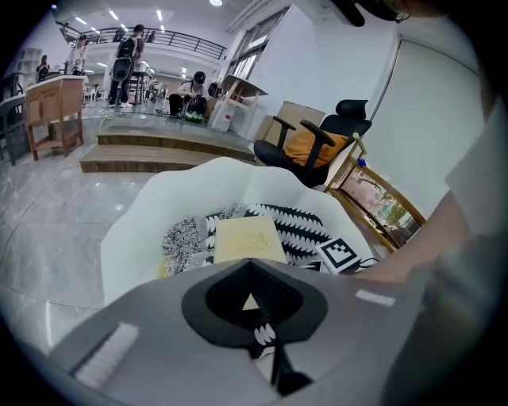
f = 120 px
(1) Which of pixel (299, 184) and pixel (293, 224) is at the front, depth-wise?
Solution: pixel (293, 224)
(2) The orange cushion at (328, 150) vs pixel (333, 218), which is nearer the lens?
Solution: pixel (333, 218)
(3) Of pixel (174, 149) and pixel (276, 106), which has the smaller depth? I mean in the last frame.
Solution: pixel (174, 149)
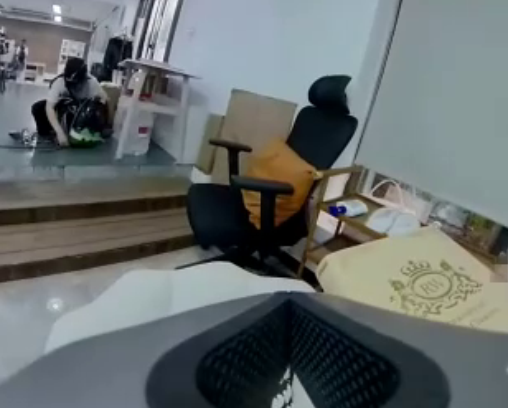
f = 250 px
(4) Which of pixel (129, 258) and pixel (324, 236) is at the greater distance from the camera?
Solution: pixel (129, 258)
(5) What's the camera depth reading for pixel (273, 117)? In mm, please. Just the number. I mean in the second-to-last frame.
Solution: 948
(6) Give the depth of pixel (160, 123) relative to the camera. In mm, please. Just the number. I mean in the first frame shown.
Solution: 1058
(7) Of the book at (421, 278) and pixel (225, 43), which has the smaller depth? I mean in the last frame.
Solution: book at (421, 278)
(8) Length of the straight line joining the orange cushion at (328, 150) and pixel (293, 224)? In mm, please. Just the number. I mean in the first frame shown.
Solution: 579
